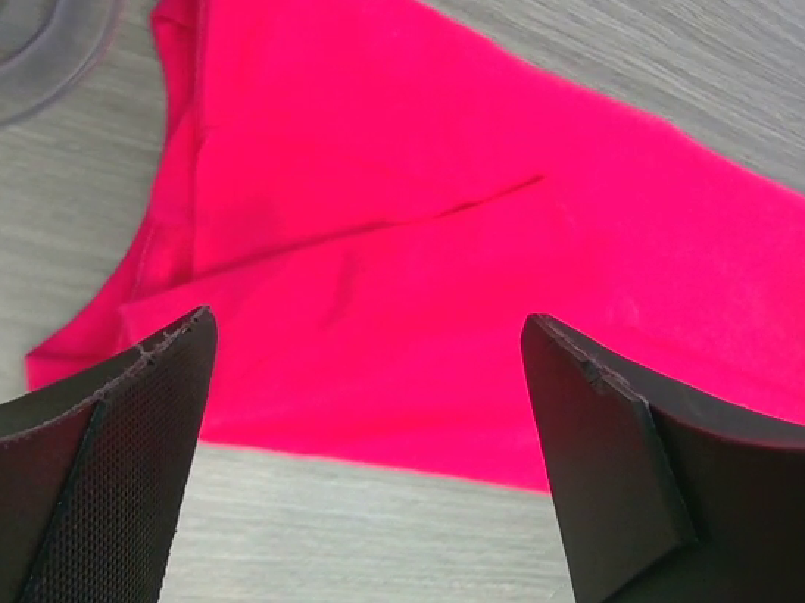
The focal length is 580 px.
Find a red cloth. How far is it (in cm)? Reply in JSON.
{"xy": [380, 190], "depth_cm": 25.0}
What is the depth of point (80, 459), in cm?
8.0
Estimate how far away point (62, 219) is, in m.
0.21
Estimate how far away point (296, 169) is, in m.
0.24
